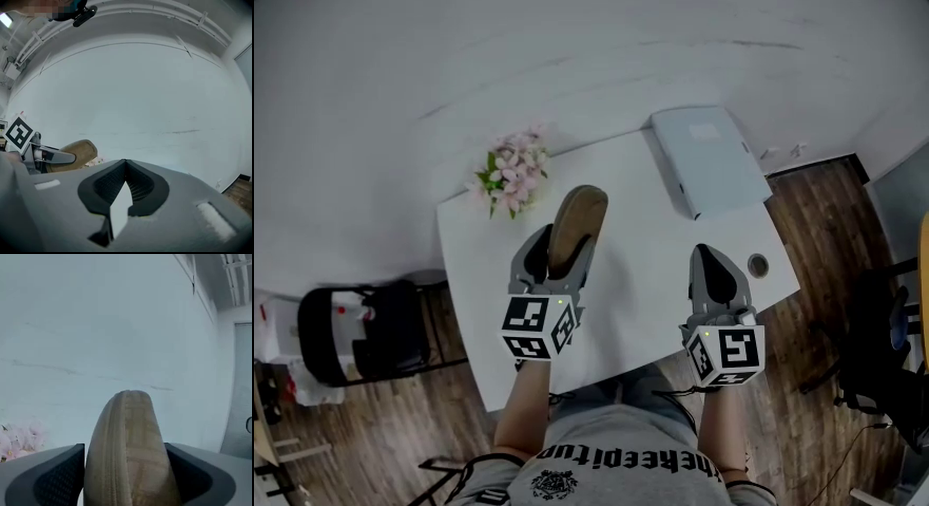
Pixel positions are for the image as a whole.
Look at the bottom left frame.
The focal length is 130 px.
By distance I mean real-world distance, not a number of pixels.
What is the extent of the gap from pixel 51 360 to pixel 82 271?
1.042 ft

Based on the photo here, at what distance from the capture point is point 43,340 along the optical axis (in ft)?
1.034

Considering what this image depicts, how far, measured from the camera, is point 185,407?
3.407 ft

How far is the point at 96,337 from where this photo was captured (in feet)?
1.416

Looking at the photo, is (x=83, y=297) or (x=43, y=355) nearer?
(x=43, y=355)

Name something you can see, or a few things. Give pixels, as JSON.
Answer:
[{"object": "case", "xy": [132, 499]}]

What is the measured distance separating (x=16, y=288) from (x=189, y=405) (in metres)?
1.288

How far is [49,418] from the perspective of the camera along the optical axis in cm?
34.1

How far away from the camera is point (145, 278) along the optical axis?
1.909 ft

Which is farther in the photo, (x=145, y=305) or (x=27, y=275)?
(x=145, y=305)

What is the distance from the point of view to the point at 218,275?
1828 millimetres

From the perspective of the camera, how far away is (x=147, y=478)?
76 mm

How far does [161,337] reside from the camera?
709 millimetres

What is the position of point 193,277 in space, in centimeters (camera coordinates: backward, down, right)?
(-105.4, -101.1, 66.9)

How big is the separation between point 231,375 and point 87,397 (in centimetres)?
216.3

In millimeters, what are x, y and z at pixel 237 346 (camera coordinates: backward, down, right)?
(-1706, -533, 1726)

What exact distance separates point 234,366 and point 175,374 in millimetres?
1597

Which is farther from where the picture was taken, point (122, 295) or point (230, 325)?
point (230, 325)
